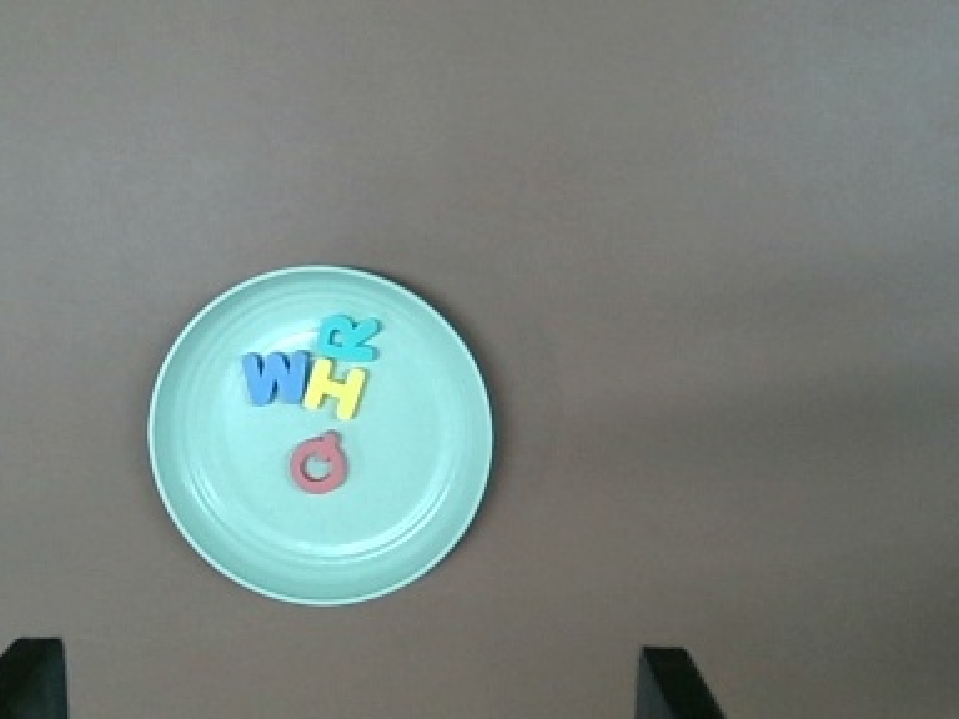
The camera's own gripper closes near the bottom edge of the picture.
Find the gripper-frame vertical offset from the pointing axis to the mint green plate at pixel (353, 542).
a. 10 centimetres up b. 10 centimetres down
b. 10 centimetres down

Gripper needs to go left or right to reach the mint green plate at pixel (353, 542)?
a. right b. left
b. left

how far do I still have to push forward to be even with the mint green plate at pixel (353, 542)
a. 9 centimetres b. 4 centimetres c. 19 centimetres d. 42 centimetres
d. 42 centimetres

